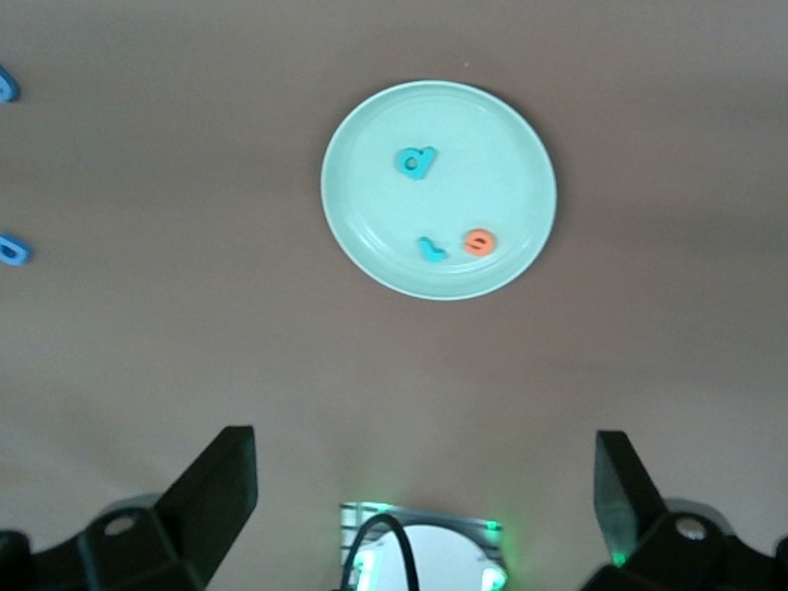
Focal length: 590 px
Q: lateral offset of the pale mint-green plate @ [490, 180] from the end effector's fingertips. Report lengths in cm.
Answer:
3.2 cm right
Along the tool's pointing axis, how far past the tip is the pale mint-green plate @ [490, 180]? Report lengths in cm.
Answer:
roughly 34.8 cm
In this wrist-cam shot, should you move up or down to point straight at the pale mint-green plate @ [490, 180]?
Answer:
up
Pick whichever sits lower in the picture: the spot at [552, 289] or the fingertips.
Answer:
the fingertips
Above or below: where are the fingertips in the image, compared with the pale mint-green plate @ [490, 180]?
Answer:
below
